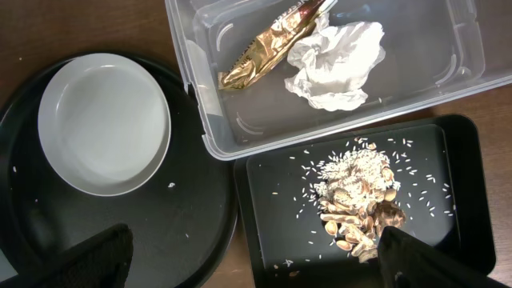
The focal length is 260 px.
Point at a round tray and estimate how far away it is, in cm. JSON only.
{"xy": [180, 217], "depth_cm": 35.4}
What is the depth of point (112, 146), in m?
0.357
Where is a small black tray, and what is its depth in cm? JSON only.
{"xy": [443, 153], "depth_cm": 31.7}
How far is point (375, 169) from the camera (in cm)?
32.1
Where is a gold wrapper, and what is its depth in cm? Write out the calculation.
Pixel: (292, 27)
Opposite edges: (261, 33), (283, 57)
Apparent size = sqrt((283 - 261)**2 + (57 - 33)**2) = 33 px
Physical size ~ 3.8 cm
Distance from the camera = focal length * physical size / apparent size = 260 * 3.8 / 33 = 29.9 cm
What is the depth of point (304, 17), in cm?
29.8
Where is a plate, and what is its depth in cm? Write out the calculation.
Pixel: (104, 117)
Opposite edges: (104, 54), (104, 195)
Apparent size = 195 - 54 = 141 px
Physical size ~ 18.8 cm
Distance from the camera = focal length * physical size / apparent size = 260 * 18.8 / 141 = 34.7 cm
